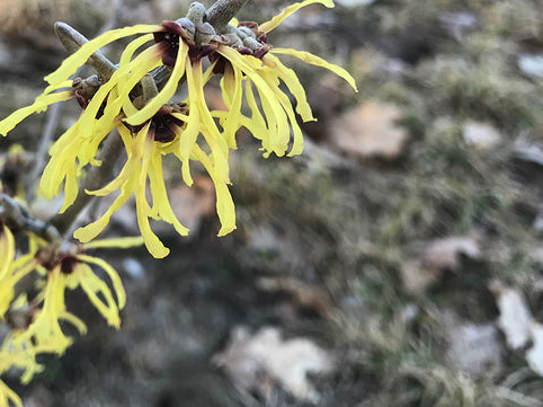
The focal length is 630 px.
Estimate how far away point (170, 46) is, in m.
0.12
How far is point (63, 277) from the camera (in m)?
0.16
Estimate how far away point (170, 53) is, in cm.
11.6
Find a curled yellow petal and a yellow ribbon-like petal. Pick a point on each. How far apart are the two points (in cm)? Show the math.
Curled yellow petal: at (317, 62), depth ≈ 12.4 cm
Yellow ribbon-like petal: at (294, 9), depth ≈ 12.6 cm
Difference across the image ≈ 1.2 cm
Depth difference = 12.6 - 12.4 = 0.2 cm
Straight-line distance = √(difference across the image² + depth difference²) = √(1.2² + 0.2²) = 1.2 cm
